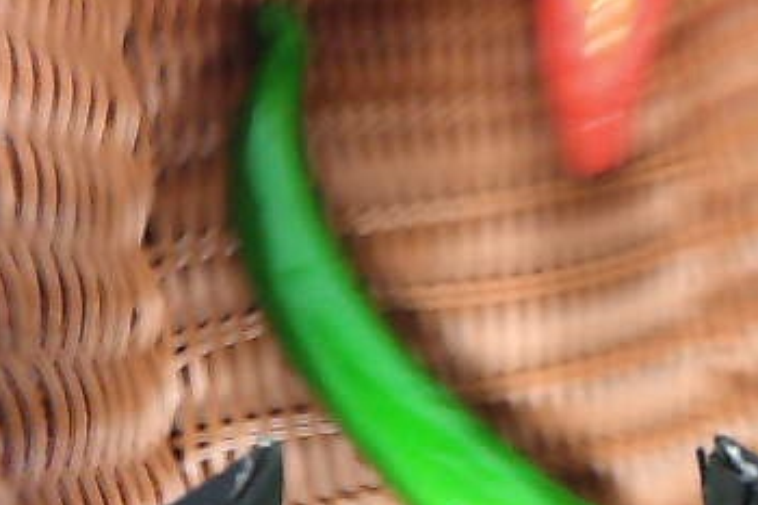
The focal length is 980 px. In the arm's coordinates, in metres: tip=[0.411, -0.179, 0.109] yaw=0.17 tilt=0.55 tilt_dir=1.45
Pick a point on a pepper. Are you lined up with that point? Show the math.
Pepper: at (419, 428)
Spot straight below the gripper: (441, 461)
Offset right in the picture: about -0.004 m
Offset up in the picture: about 0.006 m
Picture right, in the arm's axes = (cos(yaw), sin(yaw)) = (cos(0.17), sin(0.17)) = (0.986, 0.169)
Picture up, in the arm's axes = (-sin(yaw), cos(yaw)) = (-0.169, 0.986)
Move = offset right * picture right + offset up * picture up = -0.004 * (0.986, 0.169) + 0.006 * (-0.169, 0.986) = (-0.005, 0.005) m
New position = tip + move = (0.411, -0.179) + (-0.005, 0.005) = (0.406, -0.174) m
Length of the move = sqrt((-0.005)^2 + 0.005^2) = 0.007 m
Lined up (within 0.02 m)? 0.007 < 0.02, so yes
